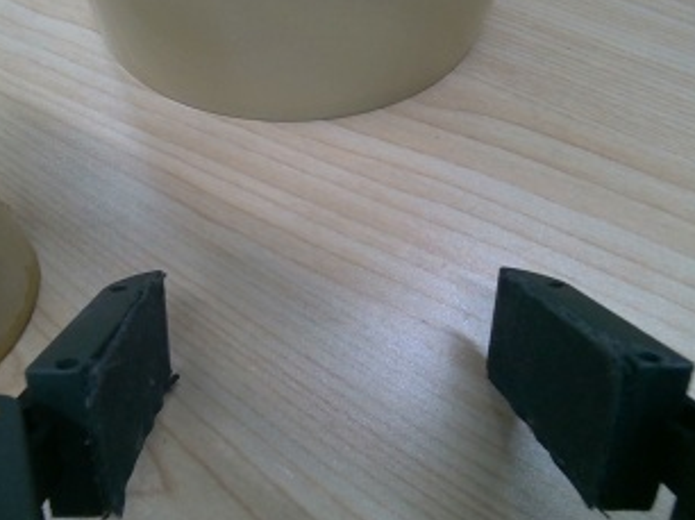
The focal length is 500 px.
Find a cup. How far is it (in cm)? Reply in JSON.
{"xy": [269, 55], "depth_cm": 12.4}
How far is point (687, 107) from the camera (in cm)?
14.6
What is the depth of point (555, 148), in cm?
13.8
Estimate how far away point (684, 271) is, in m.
0.119
